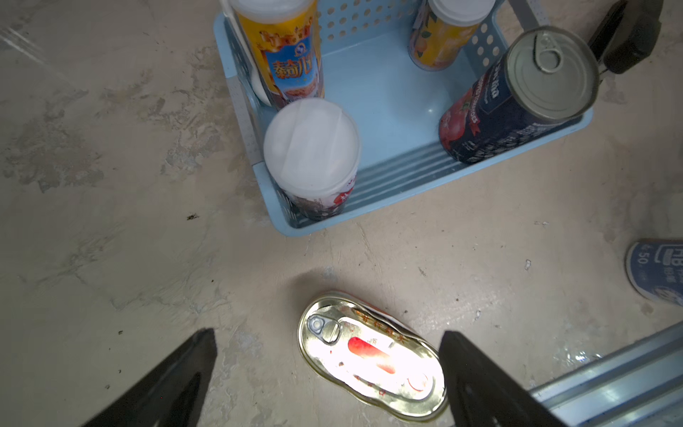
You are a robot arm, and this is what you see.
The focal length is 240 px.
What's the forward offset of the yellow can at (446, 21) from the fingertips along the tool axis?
222 millimetres
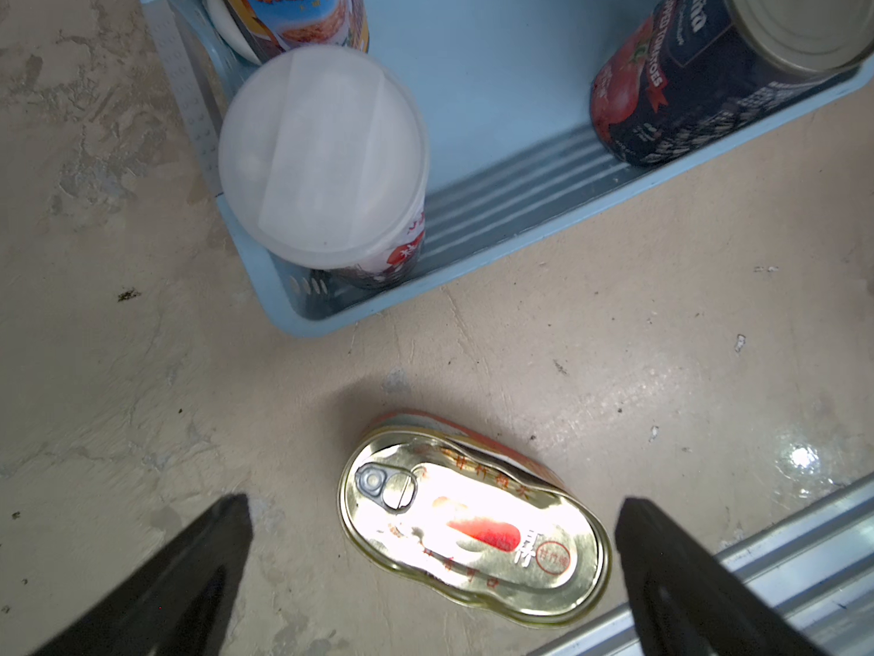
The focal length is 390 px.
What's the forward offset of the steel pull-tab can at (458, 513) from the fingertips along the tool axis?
69 millimetres
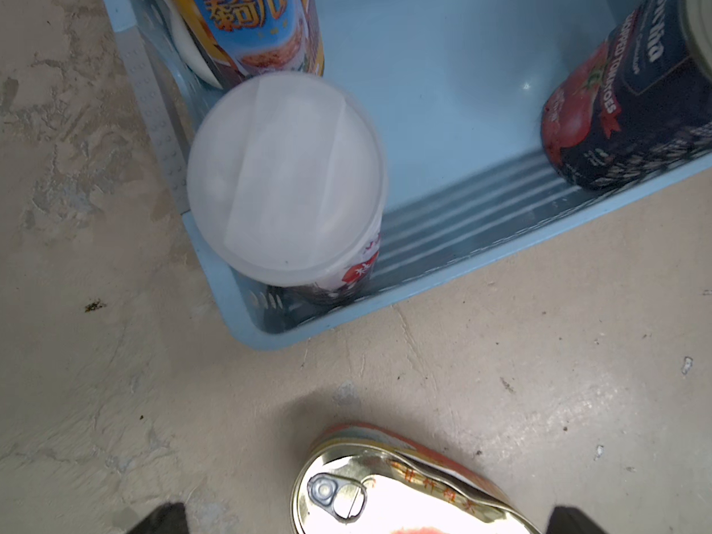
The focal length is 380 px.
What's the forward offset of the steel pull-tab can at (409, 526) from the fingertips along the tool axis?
69 millimetres
